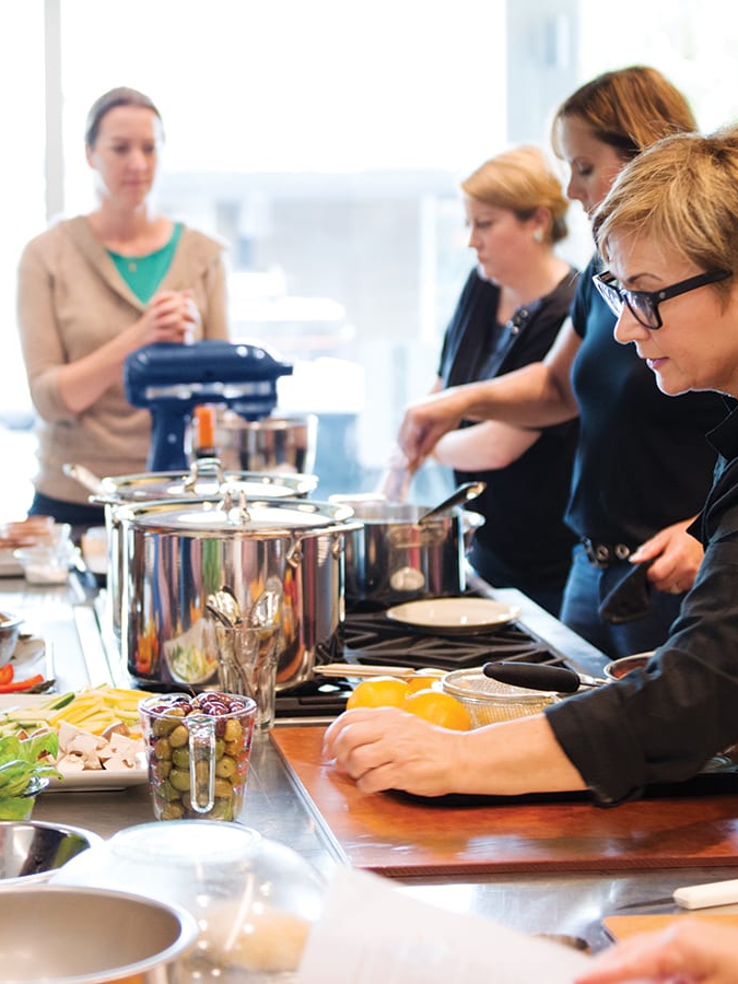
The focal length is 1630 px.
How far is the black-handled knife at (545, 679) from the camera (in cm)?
194.2
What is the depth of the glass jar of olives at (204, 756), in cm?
167.2
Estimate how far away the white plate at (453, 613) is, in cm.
269.7
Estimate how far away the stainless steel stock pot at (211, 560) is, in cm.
217.0
